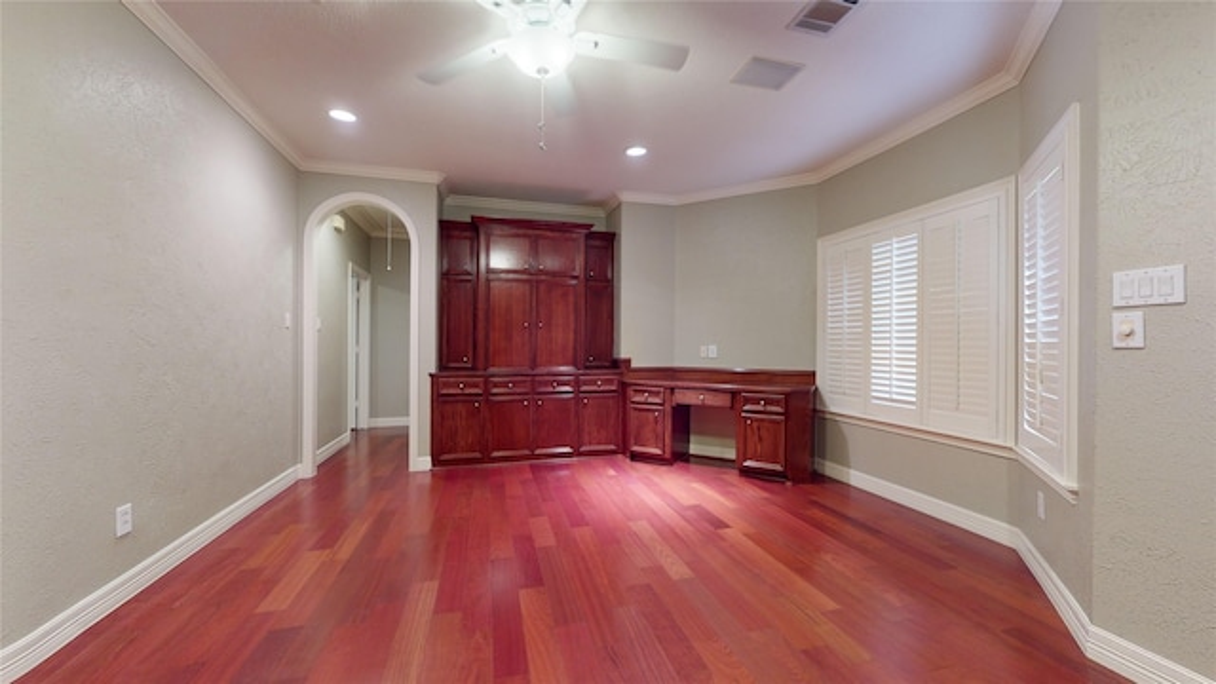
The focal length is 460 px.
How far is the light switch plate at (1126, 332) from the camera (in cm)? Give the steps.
Opposite edges: (1128, 311), (1128, 349)
Physical span ≈ 13.6 cm
Apparent span = 349 − 311 = 38 px
Distance from the camera = focal length × physical span / apparent span = 460 × 13.6 / 38 = 164.6 cm
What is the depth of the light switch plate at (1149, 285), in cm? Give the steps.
Opposite edges: (1112, 288), (1185, 284)
Physical span ≈ 24.9 cm
Apparent span = √((1185 − 1112)² + (288 − 284)²) = 73 px
Distance from the camera = focal length × physical span / apparent span = 460 × 24.9 / 73 = 156.9 cm
